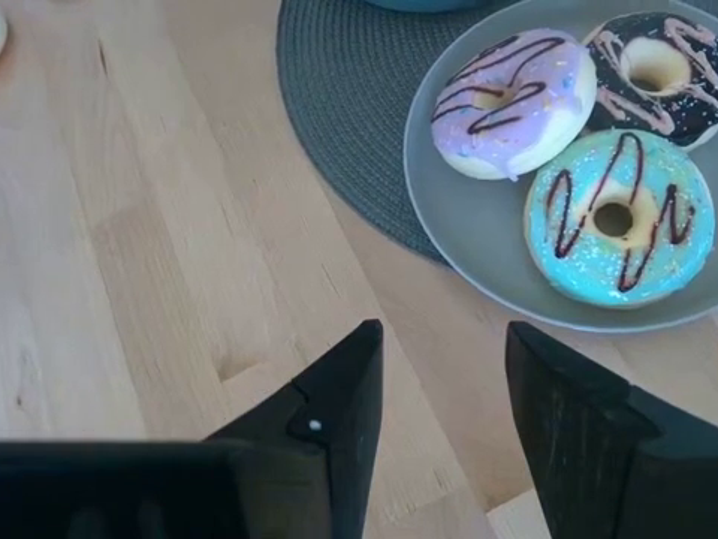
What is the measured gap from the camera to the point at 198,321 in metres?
0.283

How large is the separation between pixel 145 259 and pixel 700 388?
1.002 feet

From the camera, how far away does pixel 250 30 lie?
34.3 cm

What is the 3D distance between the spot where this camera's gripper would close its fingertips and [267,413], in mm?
52

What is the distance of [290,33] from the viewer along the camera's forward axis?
0.333 metres

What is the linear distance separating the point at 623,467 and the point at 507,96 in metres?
0.202

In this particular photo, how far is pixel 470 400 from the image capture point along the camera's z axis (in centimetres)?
23.4

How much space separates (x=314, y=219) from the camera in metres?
0.285

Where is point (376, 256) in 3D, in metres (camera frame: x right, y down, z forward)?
(0.010, -0.007, 0.269)

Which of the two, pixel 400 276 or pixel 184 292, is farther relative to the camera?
pixel 184 292

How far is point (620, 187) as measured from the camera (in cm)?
21.1

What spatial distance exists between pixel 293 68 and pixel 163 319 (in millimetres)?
177

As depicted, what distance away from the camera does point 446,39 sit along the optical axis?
305 mm

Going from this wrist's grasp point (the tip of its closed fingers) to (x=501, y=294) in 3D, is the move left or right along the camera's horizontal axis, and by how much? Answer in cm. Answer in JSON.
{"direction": "right", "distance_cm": 4.8}

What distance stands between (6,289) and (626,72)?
14.96 inches

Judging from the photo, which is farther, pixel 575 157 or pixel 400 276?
pixel 400 276

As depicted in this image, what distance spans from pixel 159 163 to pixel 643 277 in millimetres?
288

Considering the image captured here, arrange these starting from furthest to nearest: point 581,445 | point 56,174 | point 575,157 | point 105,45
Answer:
point 105,45 > point 56,174 > point 575,157 > point 581,445

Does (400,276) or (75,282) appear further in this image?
(75,282)

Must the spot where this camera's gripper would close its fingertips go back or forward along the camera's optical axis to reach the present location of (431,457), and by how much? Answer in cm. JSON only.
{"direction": "forward", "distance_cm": 12.3}

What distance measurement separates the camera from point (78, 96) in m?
0.360

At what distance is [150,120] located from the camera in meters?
0.338

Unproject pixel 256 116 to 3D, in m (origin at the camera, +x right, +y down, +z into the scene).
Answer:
(-0.064, -0.098, 0.319)

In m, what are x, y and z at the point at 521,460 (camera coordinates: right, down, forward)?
(0.076, 0.089, 0.221)

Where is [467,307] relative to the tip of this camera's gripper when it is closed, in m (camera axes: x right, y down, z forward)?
(0.035, 0.001, 0.141)

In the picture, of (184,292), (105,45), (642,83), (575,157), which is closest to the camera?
(575,157)
